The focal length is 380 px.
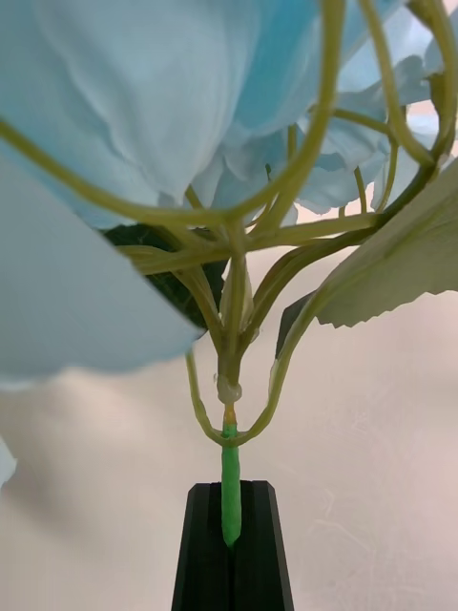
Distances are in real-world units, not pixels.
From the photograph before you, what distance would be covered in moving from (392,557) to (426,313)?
0.114 meters

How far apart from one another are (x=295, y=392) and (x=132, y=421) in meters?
0.084

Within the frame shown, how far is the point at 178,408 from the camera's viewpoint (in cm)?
18.9

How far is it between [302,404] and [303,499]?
0.045 m

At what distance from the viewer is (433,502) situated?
0.172m

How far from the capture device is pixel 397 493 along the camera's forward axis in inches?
6.84

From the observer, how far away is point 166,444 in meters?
0.188

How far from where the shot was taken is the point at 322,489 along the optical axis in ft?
0.584

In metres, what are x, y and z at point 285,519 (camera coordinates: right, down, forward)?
(0.030, 0.102, 0.179)

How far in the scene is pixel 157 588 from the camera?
183 millimetres

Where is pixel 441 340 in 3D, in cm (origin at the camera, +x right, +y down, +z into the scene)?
(10.3, 1.6, 17.7)

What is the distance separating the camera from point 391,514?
0.568ft

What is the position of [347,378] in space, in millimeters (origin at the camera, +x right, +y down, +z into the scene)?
(60, 35, 181)

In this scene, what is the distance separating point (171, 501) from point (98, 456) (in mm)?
43

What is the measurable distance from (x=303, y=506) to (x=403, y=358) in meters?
0.085

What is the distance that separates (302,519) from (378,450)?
49mm

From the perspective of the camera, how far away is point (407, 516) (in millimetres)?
172

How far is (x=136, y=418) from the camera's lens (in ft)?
0.627
